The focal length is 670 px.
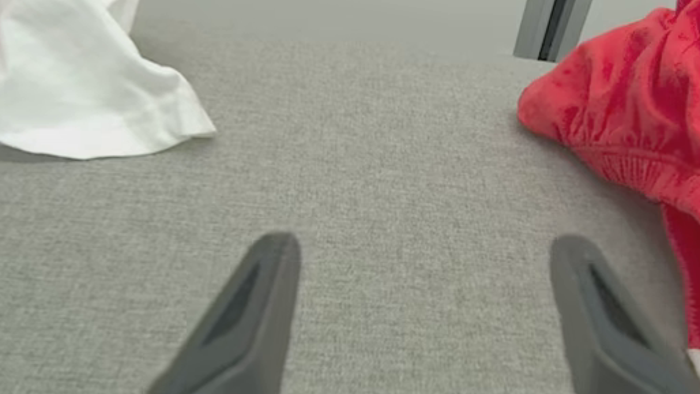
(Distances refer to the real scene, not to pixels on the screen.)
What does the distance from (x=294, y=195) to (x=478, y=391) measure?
0.343 feet

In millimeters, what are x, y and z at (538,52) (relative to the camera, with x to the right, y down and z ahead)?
(205, -157, 710)

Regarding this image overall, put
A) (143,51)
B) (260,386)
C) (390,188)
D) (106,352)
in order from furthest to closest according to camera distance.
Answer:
(143,51) → (390,188) → (106,352) → (260,386)

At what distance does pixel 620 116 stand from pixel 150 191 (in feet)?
0.586

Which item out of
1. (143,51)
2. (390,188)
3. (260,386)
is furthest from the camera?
(143,51)

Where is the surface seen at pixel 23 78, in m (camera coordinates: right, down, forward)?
(-0.119, -0.044, 0.265)

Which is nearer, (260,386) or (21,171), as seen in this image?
(260,386)

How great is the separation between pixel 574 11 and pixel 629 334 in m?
0.679

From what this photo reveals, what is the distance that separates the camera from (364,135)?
0.297 metres

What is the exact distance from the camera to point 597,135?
264 mm

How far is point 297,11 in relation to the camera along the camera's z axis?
27.63 inches

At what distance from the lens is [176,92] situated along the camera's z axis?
0.266 metres

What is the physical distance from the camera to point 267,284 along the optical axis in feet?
0.298

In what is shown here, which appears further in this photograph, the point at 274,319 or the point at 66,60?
the point at 66,60

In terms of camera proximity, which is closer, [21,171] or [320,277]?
[320,277]

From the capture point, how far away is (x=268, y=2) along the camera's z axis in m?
0.699

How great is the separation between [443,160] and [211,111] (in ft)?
0.337

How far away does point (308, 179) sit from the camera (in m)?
0.266

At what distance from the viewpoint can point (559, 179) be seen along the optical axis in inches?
11.10

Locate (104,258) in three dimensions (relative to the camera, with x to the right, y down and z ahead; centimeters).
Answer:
(-7.7, 2.0, 22.5)

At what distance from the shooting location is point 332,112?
1.020 feet

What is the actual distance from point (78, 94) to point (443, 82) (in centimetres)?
17.5

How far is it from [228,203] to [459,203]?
0.285 feet
